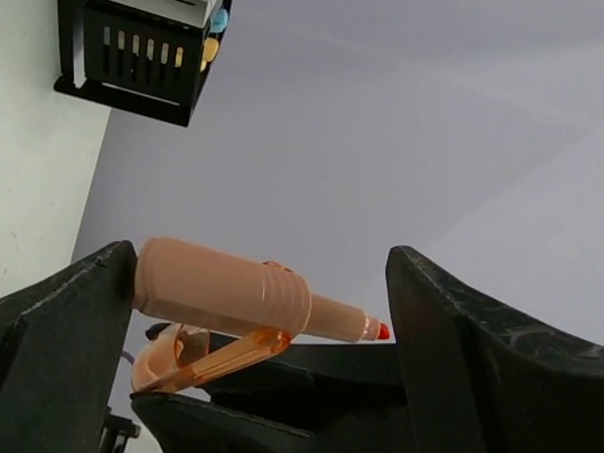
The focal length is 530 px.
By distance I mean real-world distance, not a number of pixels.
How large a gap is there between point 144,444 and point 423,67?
25.72 inches

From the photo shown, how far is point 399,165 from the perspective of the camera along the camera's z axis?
0.83 m

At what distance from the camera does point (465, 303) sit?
0.322 ft

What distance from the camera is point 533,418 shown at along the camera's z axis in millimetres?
63

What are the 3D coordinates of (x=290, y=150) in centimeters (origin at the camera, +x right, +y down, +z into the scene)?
(-1.8, -11.7, 80.6)

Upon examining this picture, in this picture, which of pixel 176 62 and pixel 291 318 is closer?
pixel 291 318

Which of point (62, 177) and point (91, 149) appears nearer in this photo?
point (62, 177)

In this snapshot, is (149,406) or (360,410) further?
(360,410)

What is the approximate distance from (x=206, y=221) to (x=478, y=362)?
2.425 ft

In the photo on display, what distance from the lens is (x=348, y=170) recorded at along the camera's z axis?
82.2 cm

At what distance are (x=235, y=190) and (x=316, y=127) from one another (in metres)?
0.16

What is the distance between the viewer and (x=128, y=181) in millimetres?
775

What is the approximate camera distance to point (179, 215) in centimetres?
79.2

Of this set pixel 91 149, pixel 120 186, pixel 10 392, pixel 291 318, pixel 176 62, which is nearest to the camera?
pixel 10 392

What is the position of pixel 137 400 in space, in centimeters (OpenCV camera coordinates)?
(-5.6, 5.9, 18.1)

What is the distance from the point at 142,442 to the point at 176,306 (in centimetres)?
44.3

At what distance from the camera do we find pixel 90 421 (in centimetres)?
11.4

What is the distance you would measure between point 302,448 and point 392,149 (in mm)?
672

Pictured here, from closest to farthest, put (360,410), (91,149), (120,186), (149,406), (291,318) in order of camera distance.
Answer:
(291,318)
(149,406)
(360,410)
(91,149)
(120,186)

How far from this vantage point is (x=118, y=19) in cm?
42.9

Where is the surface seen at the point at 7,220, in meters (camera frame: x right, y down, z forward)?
(-0.265, -0.005, 0.460)

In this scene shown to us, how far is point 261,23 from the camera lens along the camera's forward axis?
780mm

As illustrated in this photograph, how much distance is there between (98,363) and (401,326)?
71mm
